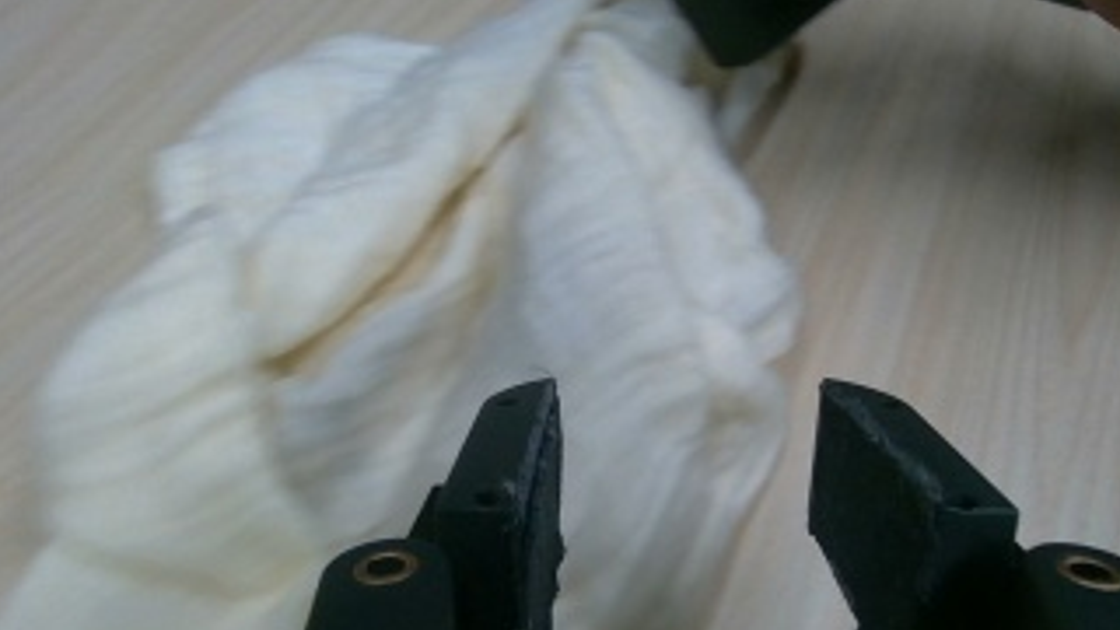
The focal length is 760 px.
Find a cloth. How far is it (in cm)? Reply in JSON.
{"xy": [407, 306], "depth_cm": 17.4}
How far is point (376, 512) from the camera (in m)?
0.147
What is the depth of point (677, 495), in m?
0.135
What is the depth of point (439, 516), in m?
0.071
